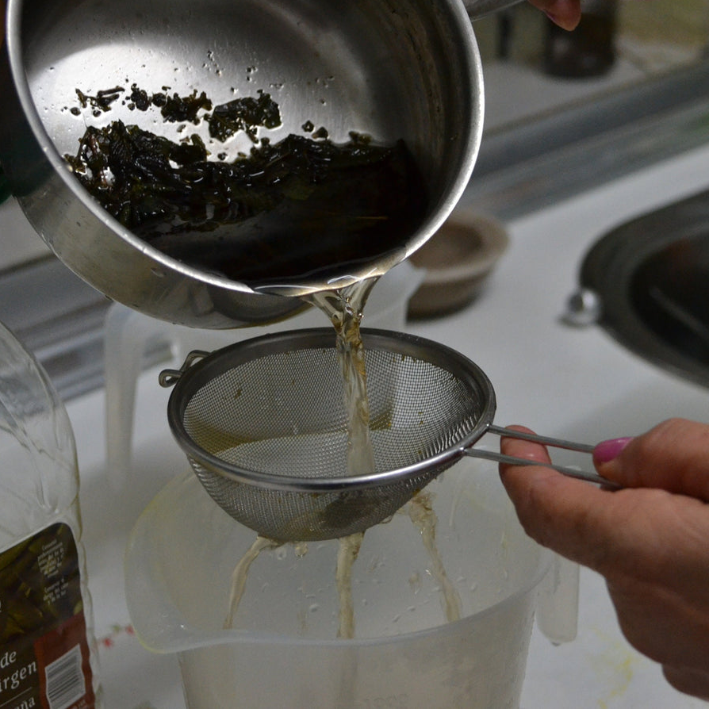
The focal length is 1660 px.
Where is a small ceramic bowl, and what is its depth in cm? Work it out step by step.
Pixel: (456, 263)
Edge pixels: (413, 318), (489, 216)
Size in pixels = √((489 - 413)² + (318 - 216)²) = 127 px
Real size ≈ 6.8 cm
Depth = focal length × real size / size in pixels = 1660 × 6.8 / 127 = 88.9 cm
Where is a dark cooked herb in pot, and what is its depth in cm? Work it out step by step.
Pixel: (254, 197)
Edge pixels: (72, 169), (426, 214)
Size in pixels = √((426 - 72)² + (214 - 169)²) = 357 px
Real size ≈ 12.4 cm
Depth = focal length × real size / size in pixels = 1660 × 12.4 / 357 = 57.7 cm
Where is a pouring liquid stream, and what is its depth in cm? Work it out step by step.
Pixel: (358, 462)
Edge pixels: (351, 284), (351, 634)
Size in pixels = 634 - 284 = 350 px
Real size ≈ 13.3 cm
Depth = focal length × real size / size in pixels = 1660 × 13.3 / 350 = 63.1 cm
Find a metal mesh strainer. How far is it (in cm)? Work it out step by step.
Pixel: (304, 421)
Edge pixels: (174, 435), (587, 446)
Size in pixels = √((587 - 174)² + (446 - 435)²) = 413 px
Real size ≈ 15.7 cm
Depth = focal length × real size / size in pixels = 1660 × 15.7 / 413 = 63.1 cm
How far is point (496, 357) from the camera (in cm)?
85.0
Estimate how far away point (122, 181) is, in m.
0.552
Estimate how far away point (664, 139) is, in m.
1.117
